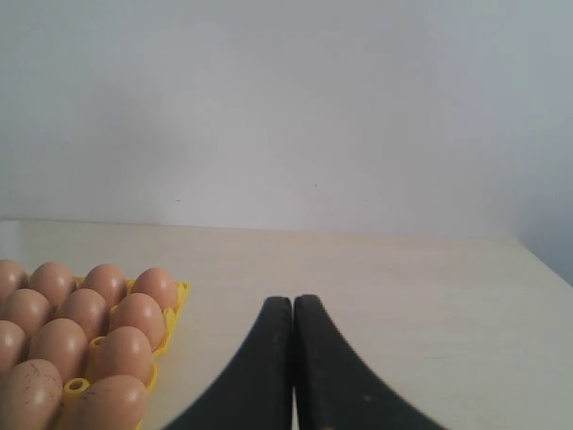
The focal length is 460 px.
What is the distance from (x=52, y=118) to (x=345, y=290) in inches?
18.29

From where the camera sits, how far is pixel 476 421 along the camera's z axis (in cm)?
39.9

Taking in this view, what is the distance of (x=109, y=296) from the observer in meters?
0.43

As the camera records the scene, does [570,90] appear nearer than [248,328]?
No

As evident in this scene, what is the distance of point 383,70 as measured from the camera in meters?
0.63

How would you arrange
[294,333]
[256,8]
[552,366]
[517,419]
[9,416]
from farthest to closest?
[256,8]
[552,366]
[517,419]
[9,416]
[294,333]

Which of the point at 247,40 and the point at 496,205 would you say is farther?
the point at 496,205

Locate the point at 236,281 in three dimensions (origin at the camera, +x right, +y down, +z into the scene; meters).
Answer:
(-0.062, 0.082, 0.583)

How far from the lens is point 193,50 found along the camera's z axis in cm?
61.7

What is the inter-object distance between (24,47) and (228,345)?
47.5cm

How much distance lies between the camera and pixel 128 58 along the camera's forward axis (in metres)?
0.62

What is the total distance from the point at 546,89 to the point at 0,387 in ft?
2.31

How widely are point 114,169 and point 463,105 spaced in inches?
20.07

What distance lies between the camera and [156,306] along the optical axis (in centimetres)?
40.6

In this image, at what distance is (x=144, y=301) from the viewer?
1.314 ft

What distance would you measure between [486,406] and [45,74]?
64.7cm

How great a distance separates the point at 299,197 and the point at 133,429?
1.456 ft

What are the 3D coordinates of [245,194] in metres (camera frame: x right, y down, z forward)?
(-0.062, -0.032, 0.703)

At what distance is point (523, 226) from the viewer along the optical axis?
0.74 metres

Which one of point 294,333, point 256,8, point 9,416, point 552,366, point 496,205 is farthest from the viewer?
point 496,205

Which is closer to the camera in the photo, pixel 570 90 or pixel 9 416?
pixel 9 416

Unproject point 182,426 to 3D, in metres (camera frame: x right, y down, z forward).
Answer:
(-0.015, 0.030, 0.067)

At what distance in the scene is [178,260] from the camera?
62.1 centimetres
